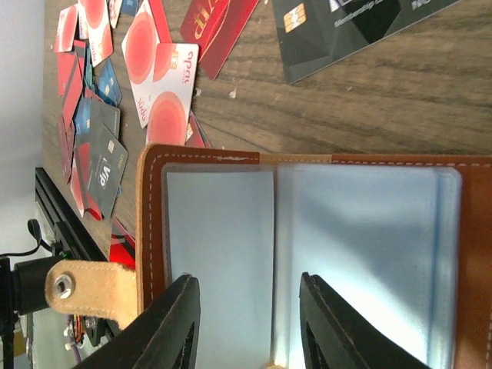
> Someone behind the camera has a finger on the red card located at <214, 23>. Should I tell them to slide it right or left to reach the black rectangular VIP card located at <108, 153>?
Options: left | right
left
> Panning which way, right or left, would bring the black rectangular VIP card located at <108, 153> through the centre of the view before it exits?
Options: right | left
left
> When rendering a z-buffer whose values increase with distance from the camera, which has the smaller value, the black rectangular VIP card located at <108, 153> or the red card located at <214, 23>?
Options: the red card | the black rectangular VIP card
the red card
